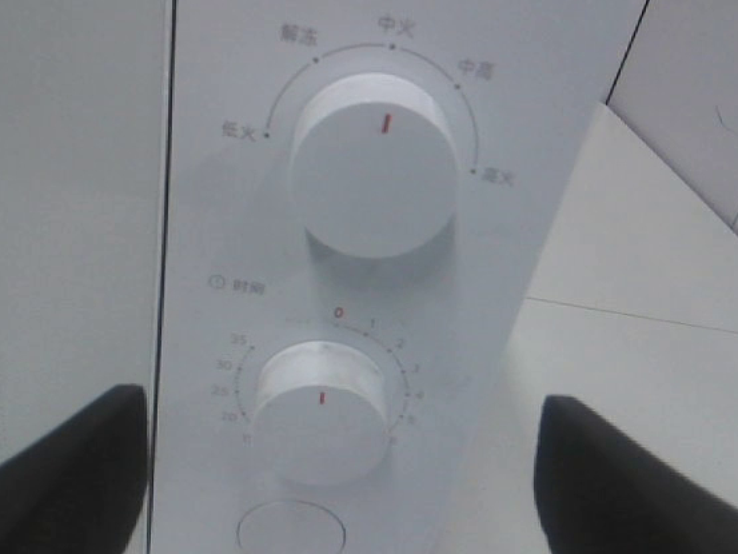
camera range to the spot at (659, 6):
80 centimeters
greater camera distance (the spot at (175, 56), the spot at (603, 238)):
The spot at (603, 238)
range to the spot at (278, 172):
15 centimeters
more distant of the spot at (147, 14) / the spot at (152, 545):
The spot at (152, 545)
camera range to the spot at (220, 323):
17 centimeters
